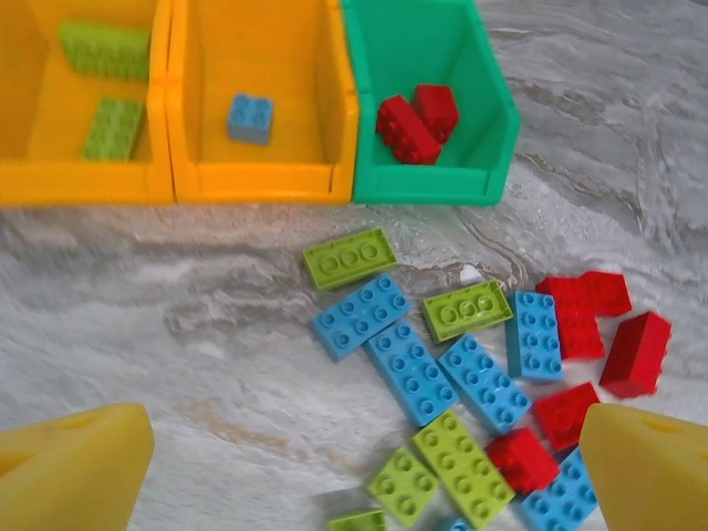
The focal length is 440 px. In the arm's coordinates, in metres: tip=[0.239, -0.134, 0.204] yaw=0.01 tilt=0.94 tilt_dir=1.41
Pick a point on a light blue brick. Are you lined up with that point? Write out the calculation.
Light blue brick: pixel (360, 315)
Spot straight below the gripper: (294, 466)
Error right in the image ≈ 0.036 m
Error up in the image ≈ 0.092 m
Image right, in the arm's axes = (cos(yaw), sin(yaw)) = (cos(0.01), sin(0.01)) = (1.000, 0.010)
Image up, in the arm's axes = (-sin(yaw), cos(yaw)) = (-0.010, 1.000)
Move = error right · image right + error up · image up = 0.036 · (1.000, 0.010) + 0.092 · (-0.010, 1.000) = (0.035, 0.092) m
Goal = tip + move = (0.239, -0.134) + (0.035, 0.092) = (0.274, -0.042) m
Length of the move = √(0.035² + 0.092²) = 0.098 m
Lined up (within 0.02 m)? 0.098 ≥ 0.02, so no
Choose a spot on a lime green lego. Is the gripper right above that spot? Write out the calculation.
Lime green lego: pixel (480, 492)
Spot straight below the gripper: (294, 466)
Error right in the image ≈ 0.111 m
Error up in the image ≈ -0.014 m
Image right, in the arm's axes = (cos(yaw), sin(yaw)) = (cos(0.01), sin(0.01)) = (1.000, 0.010)
Image up, in the arm's axes = (-sin(yaw), cos(yaw)) = (-0.010, 1.000)
Move = error right · image right + error up · image up = 0.111 · (1.000, 0.010) + (-0.014) · (-0.010, 1.000) = (0.111, -0.013) m
Goal = tip + move = (0.239, -0.134) + (0.111, -0.013) = (0.350, -0.147) m
Length of the move = √(0.111² + (-0.013)²) = 0.112 m
Lined up (within 0.02 m)? 0.112 ≥ 0.02, so no
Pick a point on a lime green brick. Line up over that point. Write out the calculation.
Lime green brick: pixel (404, 487)
Spot straight below the gripper: (294, 466)
Error right in the image ≈ 0.063 m
Error up in the image ≈ -0.012 m
Image right, in the arm's axes = (cos(yaw), sin(yaw)) = (cos(0.01), sin(0.01)) = (1.000, 0.010)
Image up, in the arm's axes = (-sin(yaw), cos(yaw)) = (-0.010, 1.000)
Move = error right · image right + error up · image up = 0.063 · (1.000, 0.010) + (-0.012) · (-0.010, 1.000) = (0.063, -0.011) m
Goal = tip + move = (0.239, -0.134) + (0.063, -0.011) = (0.302, -0.145) m
Length of the move = √(0.063² + (-0.011)²) = 0.064 m
Lined up before the move (within 0.02 m)? 0.064 ≥ 0.02, so no
